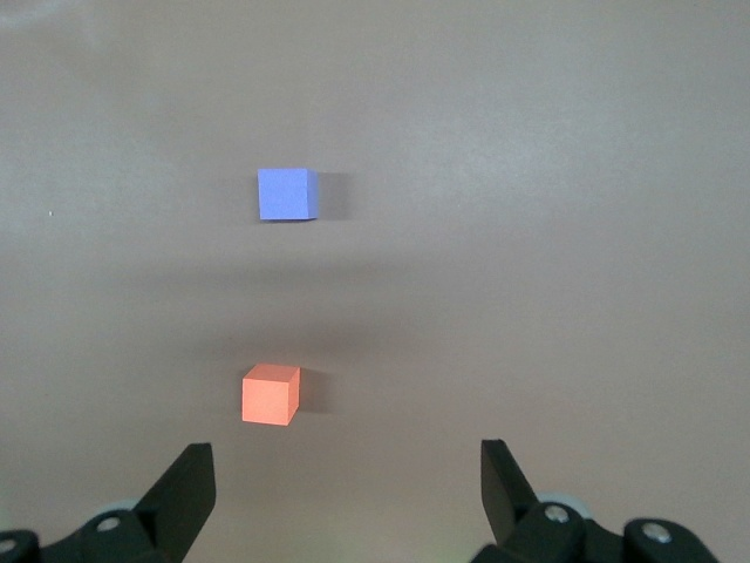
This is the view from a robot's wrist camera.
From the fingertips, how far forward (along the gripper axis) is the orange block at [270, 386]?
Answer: 41.4 cm.
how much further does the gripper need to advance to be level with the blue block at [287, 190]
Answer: About 39.2 cm.
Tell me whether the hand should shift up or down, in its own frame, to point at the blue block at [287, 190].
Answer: In the gripper's frame, pointing straight at the blue block at [287, 190] requires the gripper to move up.
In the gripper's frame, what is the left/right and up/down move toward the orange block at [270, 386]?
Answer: You'd move 12.5 cm to the left and 12.2 cm down.
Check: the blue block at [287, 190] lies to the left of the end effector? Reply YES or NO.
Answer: YES
